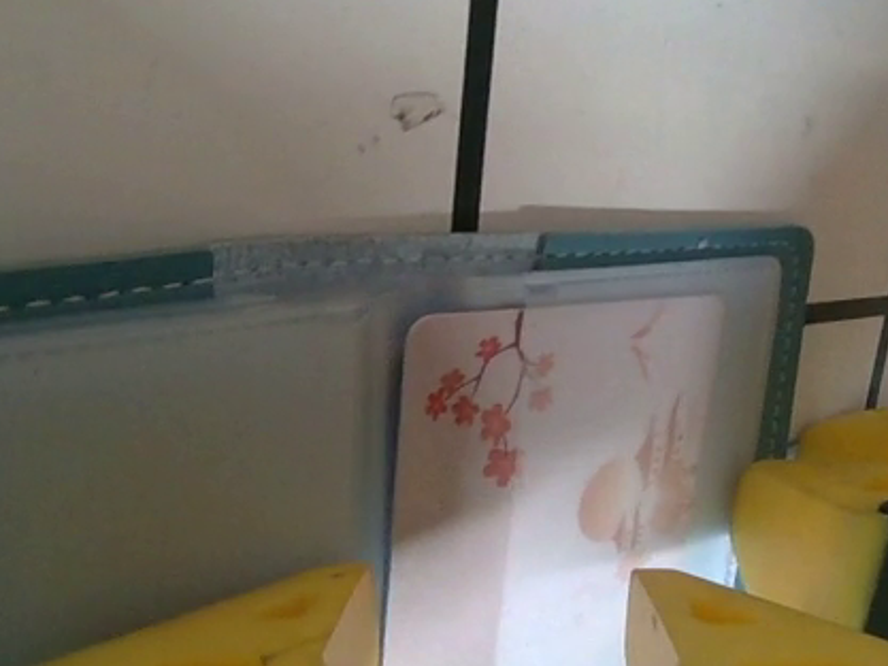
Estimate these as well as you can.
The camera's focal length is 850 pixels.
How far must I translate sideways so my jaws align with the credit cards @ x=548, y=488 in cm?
Estimate: 0.7 cm right.
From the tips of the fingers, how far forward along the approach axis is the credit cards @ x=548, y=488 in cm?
Close to 2.7 cm.
